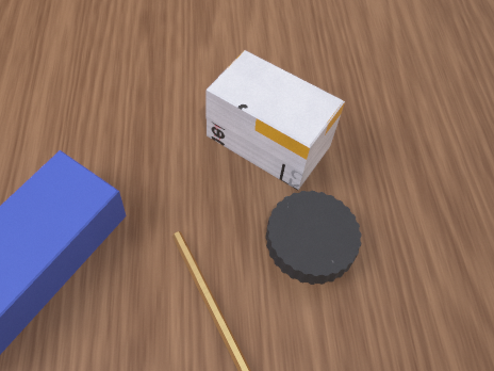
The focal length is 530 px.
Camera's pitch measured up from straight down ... 30°
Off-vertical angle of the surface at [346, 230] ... 90°
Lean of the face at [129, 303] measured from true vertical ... 90°
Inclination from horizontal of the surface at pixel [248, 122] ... 90°
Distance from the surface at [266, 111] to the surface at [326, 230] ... 0.07 meters
